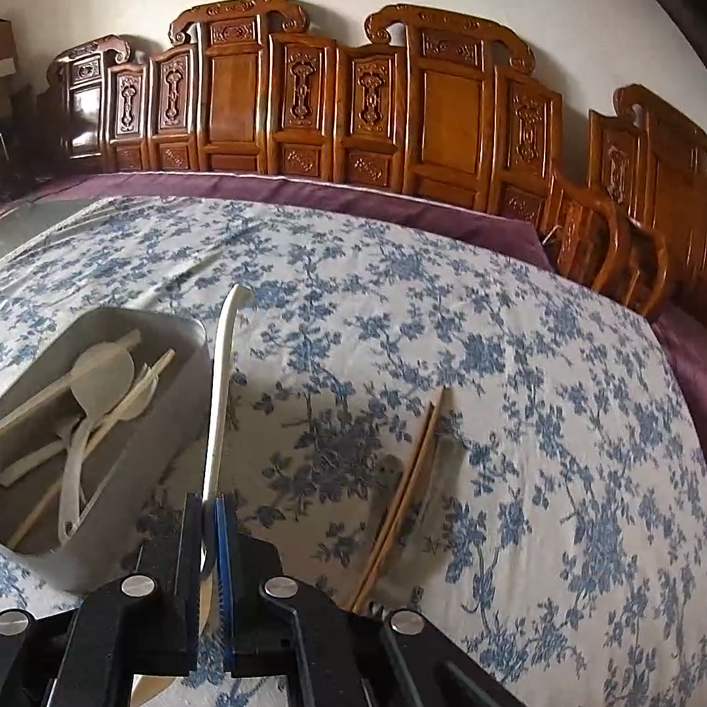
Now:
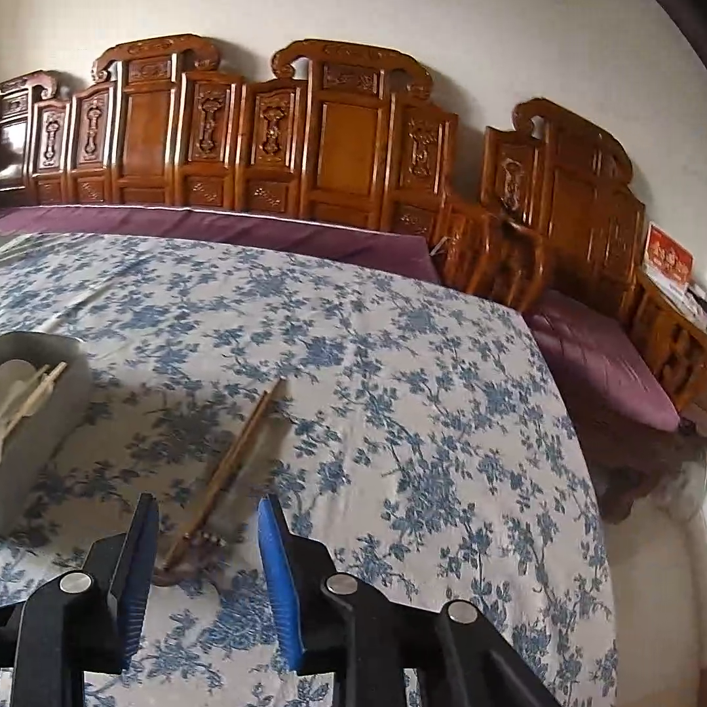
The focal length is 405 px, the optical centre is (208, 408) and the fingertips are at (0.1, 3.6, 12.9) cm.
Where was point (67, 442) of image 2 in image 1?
[181, 461]
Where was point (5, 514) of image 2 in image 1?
[95, 562]
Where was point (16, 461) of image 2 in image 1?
[115, 489]
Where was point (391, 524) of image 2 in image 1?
[569, 584]
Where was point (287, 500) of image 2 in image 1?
[467, 555]
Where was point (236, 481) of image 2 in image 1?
[412, 530]
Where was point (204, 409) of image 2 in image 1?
[360, 423]
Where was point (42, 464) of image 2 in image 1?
[147, 490]
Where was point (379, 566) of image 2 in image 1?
[556, 638]
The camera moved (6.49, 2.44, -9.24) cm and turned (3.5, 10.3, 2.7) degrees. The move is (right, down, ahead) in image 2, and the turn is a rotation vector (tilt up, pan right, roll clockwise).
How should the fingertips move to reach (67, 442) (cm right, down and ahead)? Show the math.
Match in image 1: (181, 461)
Lens distortion: small
Corrected for the turn = (181, 461) rotated by (-3.5, -10.3, -2.7) degrees = (109, 491)
Parallax in y = 491 - 442 = 49 px
Pixels from centre = 491 - 408 = 83 px
Depth = (focal length × move down - pixels from centre × move ahead) / parallax = (405 × 2.44 - 83 × (-9.24)) / 49 = (988.2 - (-766.92)) / 49 = 1755.12 / 49 = 35.8 cm
Right of the camera ≈ -13.0 cm
Down from the camera ≈ 3.2 cm
Offset = (right, down, depth) - fingertips = (-13.0, 3.2, 35.8) - (0.1, 3.6, 12.9) = (-13.1, -0.4, 22.9) cm
Is that point where the fingertips would close? no
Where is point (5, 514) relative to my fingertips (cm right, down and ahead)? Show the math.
Match in image 1: (95, 562)
Lens distortion: significant, but it mostly cancels in the depth
Corrected for the turn = (95, 562) rotated by (-3.5, -10.3, -2.7) degrees = (16, 611)
Parallax in y = 611 - 514 = 97 px
Pixels from centre = 611 - 408 = 203 px
Depth = (focal length × move down - pixels from centre × move ahead) / parallax = (405 × 2.44 - 203 × (-9.24)) / 97 = (988.2 - (-1875.72)) / 97 = 2863.92 / 97 = 29.5 cm
Right of the camera ≈ -16.6 cm
Down from the camera ≈ 8.8 cm
Offset = (right, down, depth) - fingertips = (-16.6, 8.8, 29.5) - (0.1, 3.6, 12.9) = (-16.7, 5.2, 16.6) cm
Is that point where the fingertips would close? no
